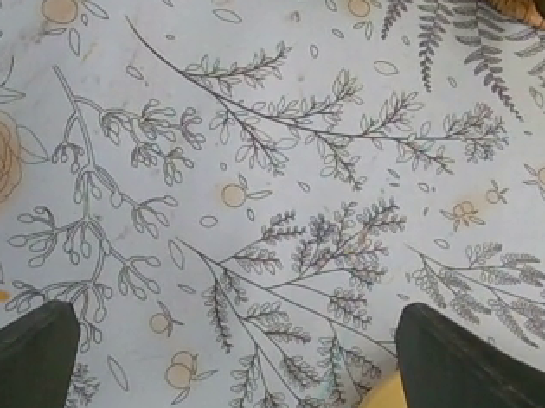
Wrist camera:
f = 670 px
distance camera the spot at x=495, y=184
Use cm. Estimated at 27.9cm.
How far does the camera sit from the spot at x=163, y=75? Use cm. The spot at x=163, y=75 sits about 25.2cm away.
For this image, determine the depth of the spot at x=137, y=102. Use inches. The depth is 9.8in.
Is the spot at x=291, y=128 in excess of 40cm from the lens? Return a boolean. false
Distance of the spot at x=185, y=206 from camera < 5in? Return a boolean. false
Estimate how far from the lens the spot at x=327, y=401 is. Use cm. 25.1cm from the camera.
